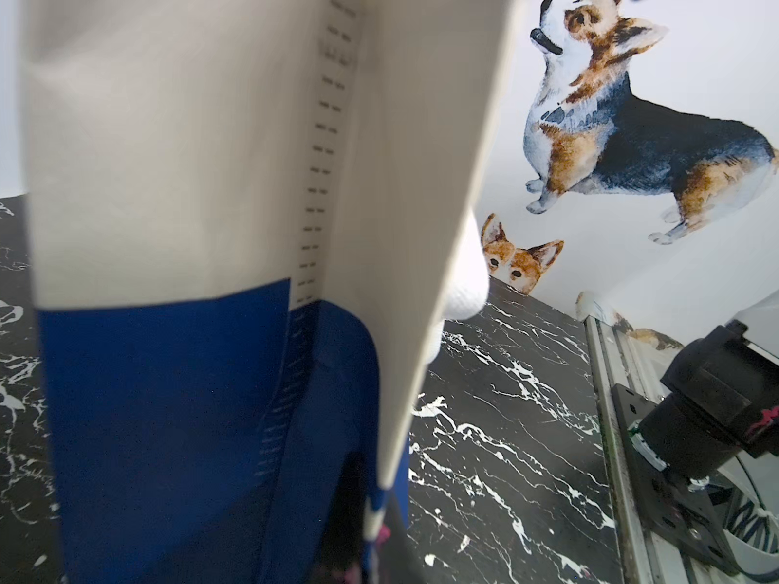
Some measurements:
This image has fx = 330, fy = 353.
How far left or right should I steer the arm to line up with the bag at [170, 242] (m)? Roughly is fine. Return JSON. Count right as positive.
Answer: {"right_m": -0.04}
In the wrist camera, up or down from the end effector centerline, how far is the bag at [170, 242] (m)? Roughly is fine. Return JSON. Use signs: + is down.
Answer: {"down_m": -0.07}
